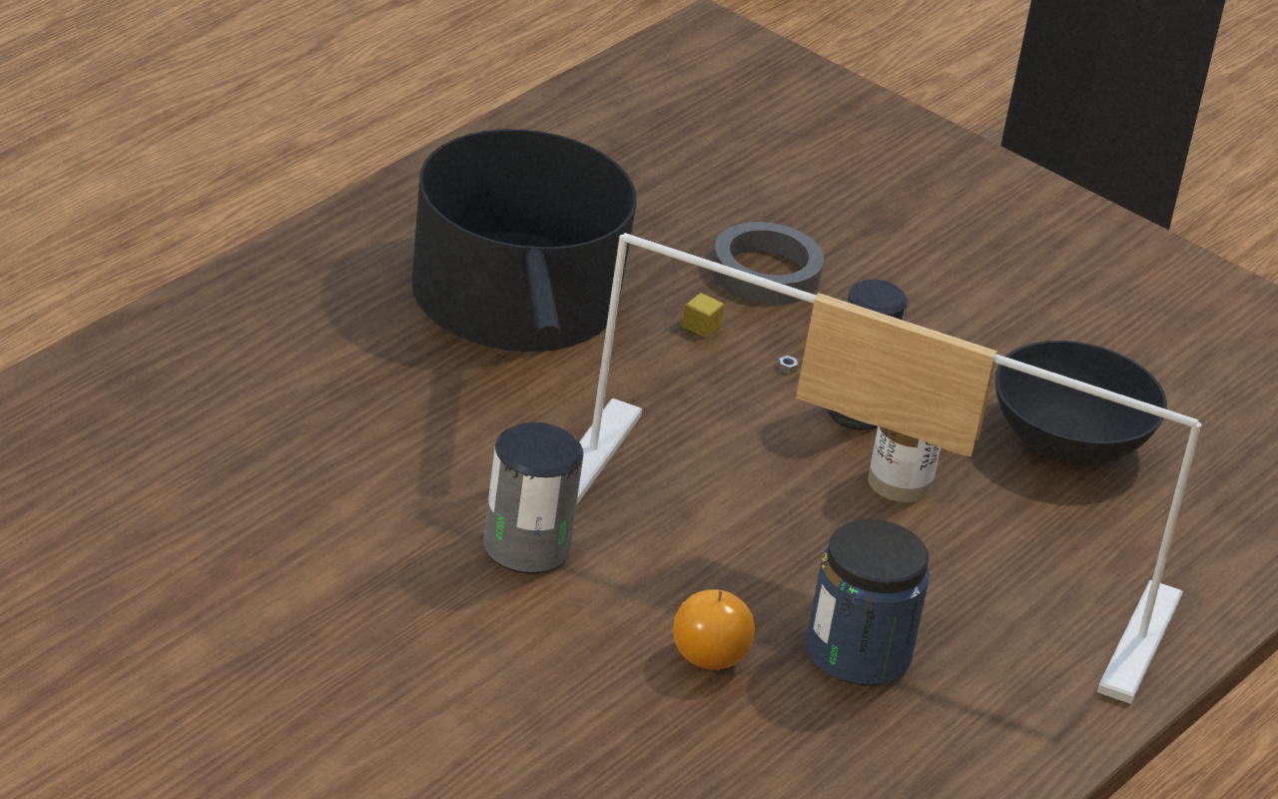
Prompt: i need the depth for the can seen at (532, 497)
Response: 3.11 m

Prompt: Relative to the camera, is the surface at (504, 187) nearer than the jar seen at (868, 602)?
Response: no

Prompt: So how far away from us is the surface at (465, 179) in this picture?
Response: 3.53 m

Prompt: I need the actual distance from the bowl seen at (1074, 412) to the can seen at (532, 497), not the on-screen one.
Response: 0.59 m

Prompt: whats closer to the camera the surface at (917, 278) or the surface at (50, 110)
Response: the surface at (917, 278)

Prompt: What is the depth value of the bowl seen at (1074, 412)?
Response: 3.45 m

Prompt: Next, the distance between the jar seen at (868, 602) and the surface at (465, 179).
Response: 0.70 m

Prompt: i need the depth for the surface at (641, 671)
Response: 3.08 m

